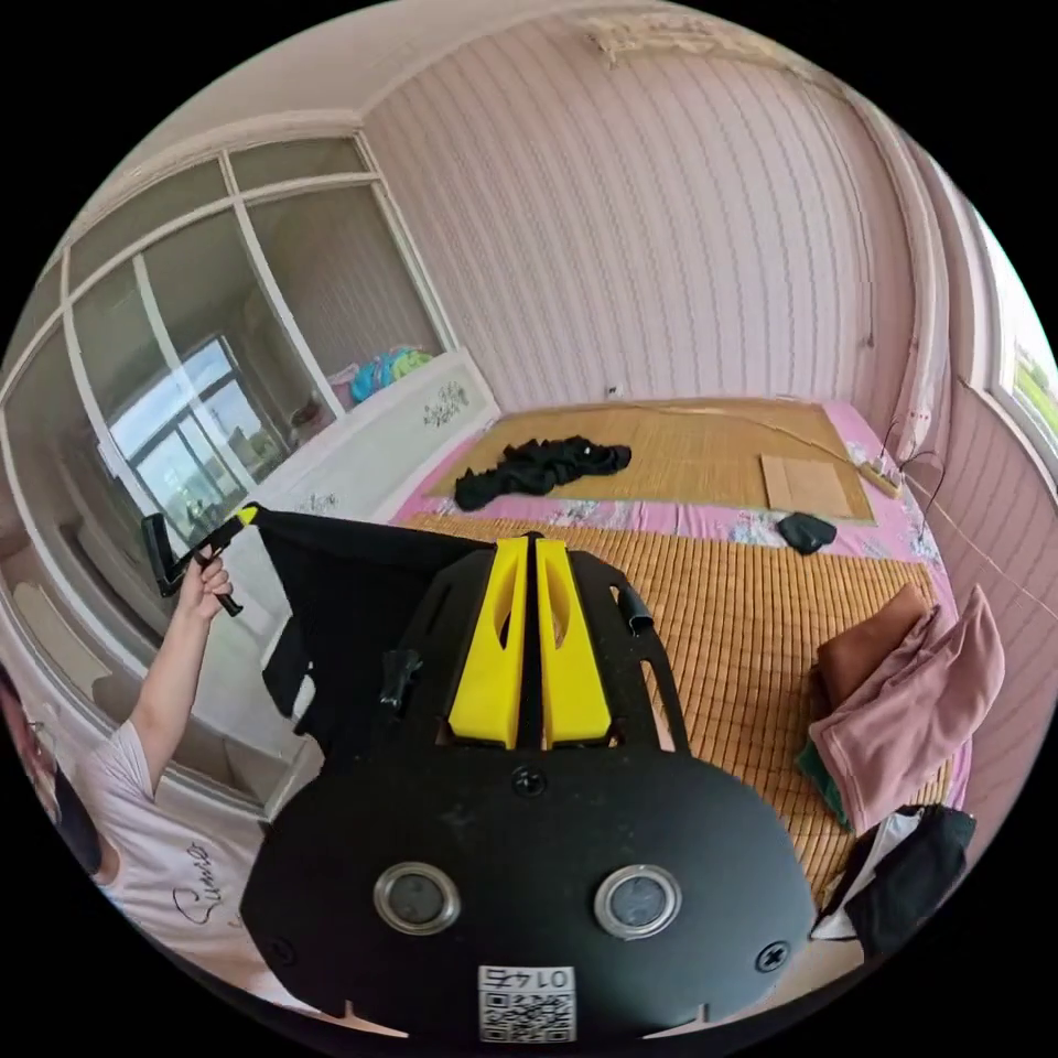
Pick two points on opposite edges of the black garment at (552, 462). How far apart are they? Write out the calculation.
Physical size ≈ 82.6 cm
Edge pixels: (454, 490), (618, 445)
Size in the image = √((618 − 454)² + (490 − 445)²) = 170 px
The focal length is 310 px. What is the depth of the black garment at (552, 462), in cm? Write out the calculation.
Depth = focal length × physical size ÷ size in the image = 310 × 82.6 ÷ 170 = 150.6 cm
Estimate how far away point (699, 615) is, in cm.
72.8
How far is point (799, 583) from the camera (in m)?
0.660
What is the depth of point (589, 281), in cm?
136.1
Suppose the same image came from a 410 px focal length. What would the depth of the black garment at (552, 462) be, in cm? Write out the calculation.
Depth = focal length × physical size ÷ size in the image = 410 × 82.6 ÷ 170 = 199.2 cm
